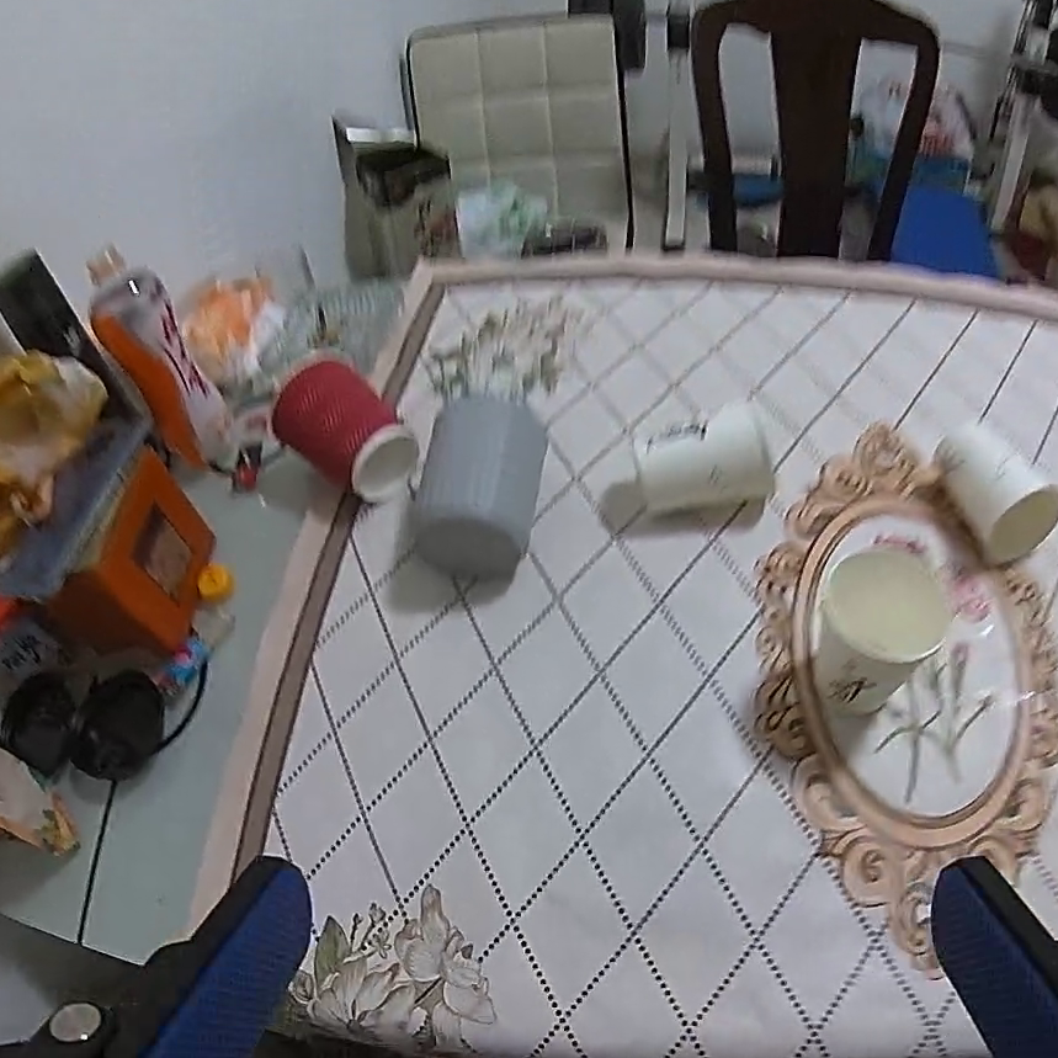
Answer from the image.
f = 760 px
After rotating the image 180 degrees, would the white paper cup located at 881,601 be shown lower than the red cup located at 334,418? No
Would nudging the red cup located at 334,418 leftward in the camera's view give it more room from the white paper cup located at 881,601? Yes
In 'from the camera, the red cup located at 334,418 is on the ___ of the white paper cup located at 881,601', which option is correct, left or right? Left
Splitting the image down the middle, would the right piece hold more or less of the orange box located at 134,590 than the left piece? Less
